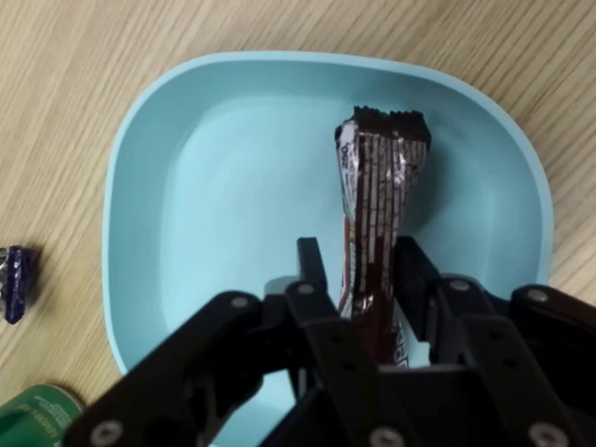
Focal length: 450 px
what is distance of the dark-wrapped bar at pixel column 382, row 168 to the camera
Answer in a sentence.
That's 156 mm.
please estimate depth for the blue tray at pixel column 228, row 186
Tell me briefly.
Close to 222 mm.
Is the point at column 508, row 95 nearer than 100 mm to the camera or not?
No
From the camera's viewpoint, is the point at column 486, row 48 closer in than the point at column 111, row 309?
Yes
